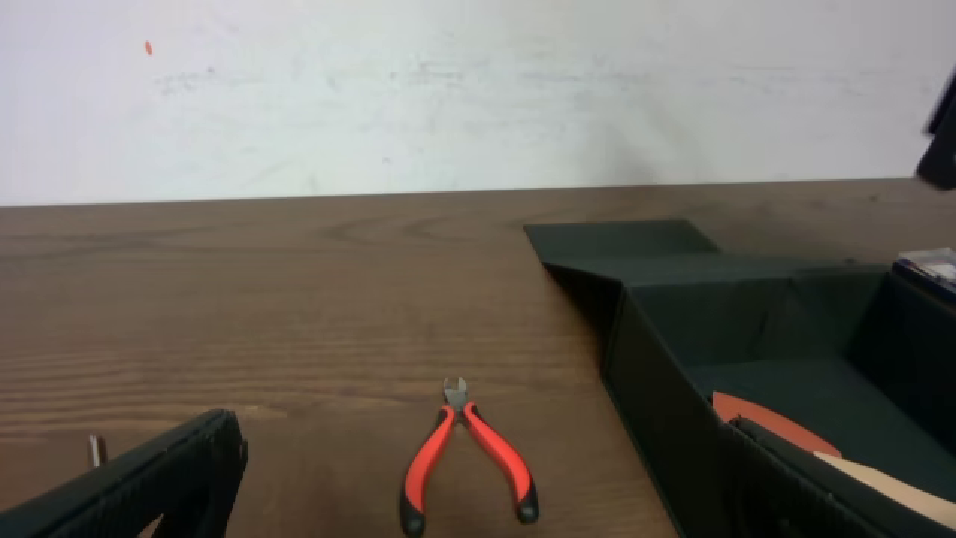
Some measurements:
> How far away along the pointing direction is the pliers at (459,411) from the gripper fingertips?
~171 mm
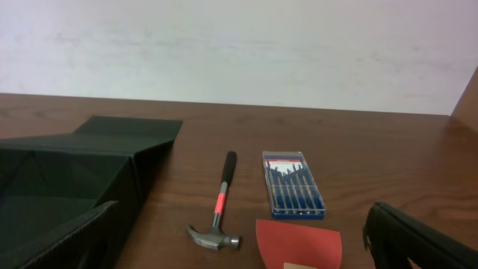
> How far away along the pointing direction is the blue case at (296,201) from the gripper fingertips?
~187 mm
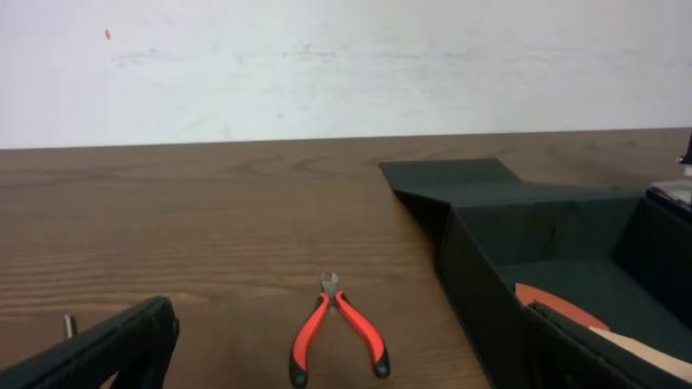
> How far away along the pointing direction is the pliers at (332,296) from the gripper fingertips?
~172 mm
